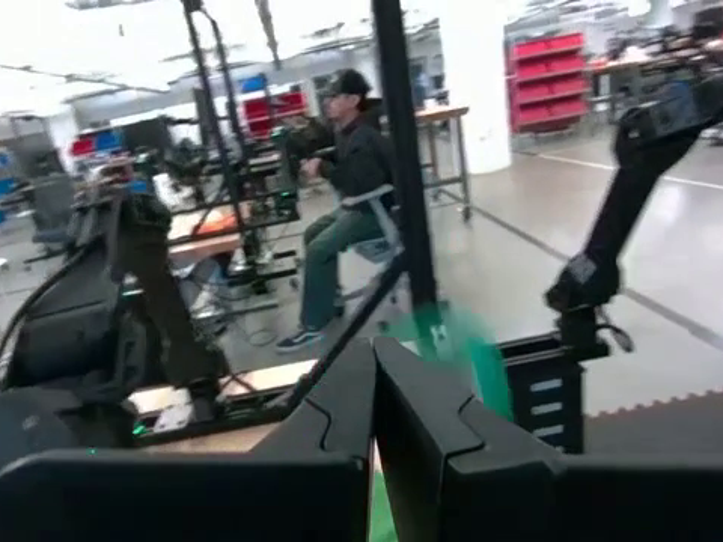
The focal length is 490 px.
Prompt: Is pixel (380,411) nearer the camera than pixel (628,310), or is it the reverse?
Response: Pixel (380,411).

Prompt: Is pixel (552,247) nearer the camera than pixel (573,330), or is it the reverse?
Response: Pixel (573,330).

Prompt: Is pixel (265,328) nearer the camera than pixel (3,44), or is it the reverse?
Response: Pixel (265,328).

